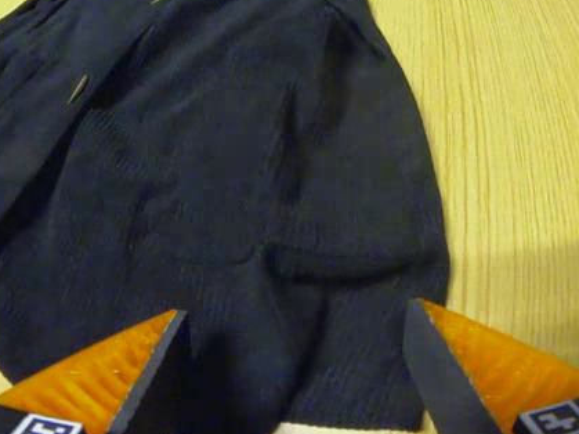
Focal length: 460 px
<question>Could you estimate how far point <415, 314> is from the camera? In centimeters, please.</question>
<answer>Roughly 14.3 cm</answer>
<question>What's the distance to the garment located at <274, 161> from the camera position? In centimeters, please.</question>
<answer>Roughly 19.5 cm</answer>
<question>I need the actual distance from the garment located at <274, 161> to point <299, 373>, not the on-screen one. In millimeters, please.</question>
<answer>Roughly 101 mm</answer>
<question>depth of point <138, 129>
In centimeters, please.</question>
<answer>Roughly 23.0 cm</answer>
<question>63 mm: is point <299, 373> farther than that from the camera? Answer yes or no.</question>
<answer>Yes</answer>
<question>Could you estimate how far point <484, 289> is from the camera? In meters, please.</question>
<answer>Roughly 0.152 m</answer>
